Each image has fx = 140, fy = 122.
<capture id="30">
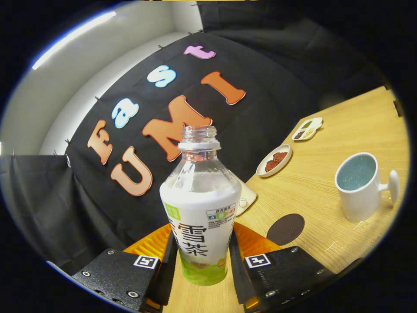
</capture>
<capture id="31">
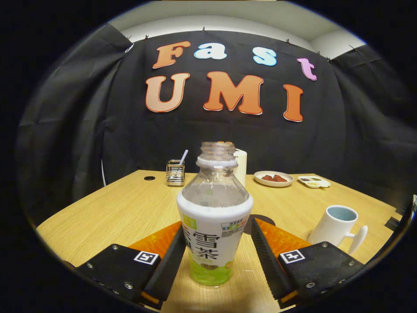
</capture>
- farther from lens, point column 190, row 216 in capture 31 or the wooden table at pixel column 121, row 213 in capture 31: wooden table at pixel column 121, row 213 in capture 31
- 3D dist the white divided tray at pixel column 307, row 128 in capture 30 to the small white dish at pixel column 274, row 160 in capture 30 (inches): 11.2
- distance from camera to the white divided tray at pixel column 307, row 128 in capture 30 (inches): 23.5
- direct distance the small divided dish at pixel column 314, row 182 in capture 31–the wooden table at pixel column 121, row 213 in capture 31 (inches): 30.6
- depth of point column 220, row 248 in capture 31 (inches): 3.8
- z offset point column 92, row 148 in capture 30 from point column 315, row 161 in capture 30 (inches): 17.6
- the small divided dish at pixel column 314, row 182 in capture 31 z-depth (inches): 21.1
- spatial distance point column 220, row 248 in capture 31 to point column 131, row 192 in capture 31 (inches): 17.2
